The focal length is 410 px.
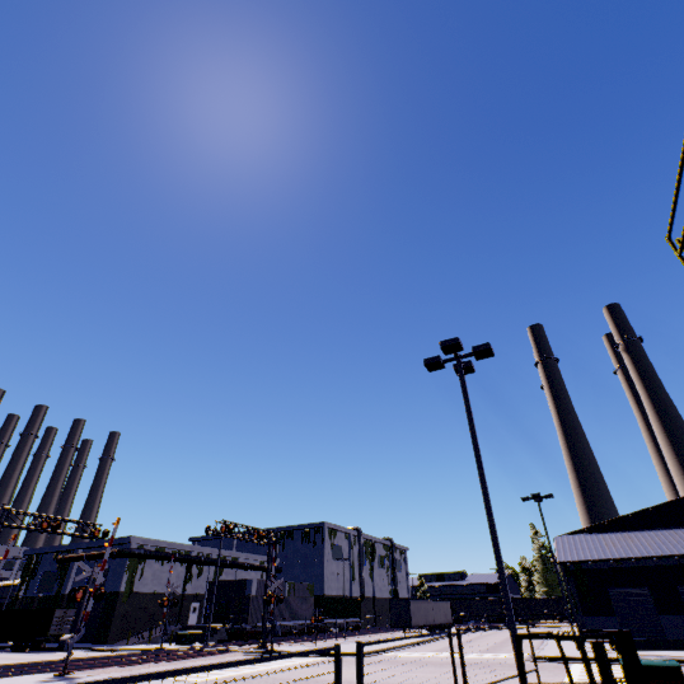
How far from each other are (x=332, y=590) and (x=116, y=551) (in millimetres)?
36557

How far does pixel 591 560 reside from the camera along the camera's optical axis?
31858 mm

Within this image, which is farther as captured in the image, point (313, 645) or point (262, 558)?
point (262, 558)

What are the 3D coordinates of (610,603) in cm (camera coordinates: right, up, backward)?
(2279, -2207, -3472)

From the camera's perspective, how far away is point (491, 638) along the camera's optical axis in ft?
150

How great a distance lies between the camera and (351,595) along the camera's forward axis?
74.0 m

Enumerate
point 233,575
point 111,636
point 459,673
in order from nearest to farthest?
point 459,673 < point 111,636 < point 233,575

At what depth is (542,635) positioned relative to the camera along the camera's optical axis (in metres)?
5.33

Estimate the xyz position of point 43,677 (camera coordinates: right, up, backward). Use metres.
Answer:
(-14.79, -16.61, -20.74)

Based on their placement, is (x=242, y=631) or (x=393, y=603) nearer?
(x=242, y=631)

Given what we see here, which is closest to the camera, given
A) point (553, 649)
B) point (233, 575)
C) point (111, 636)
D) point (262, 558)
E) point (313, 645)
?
point (553, 649)

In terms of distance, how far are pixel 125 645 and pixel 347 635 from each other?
79.2 ft

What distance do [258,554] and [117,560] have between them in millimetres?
30248

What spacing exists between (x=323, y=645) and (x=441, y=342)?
39924 mm

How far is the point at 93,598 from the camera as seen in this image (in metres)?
23.2

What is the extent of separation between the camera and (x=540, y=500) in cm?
3327

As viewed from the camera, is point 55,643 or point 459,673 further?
point 55,643

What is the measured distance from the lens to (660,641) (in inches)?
1273

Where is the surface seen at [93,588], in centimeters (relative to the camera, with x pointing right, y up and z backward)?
(-1397, -1382, -2337)

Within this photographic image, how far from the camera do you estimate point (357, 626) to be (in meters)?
58.9

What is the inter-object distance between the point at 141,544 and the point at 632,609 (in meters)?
52.8

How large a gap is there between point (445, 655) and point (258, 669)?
545 inches

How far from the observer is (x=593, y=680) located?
478 cm
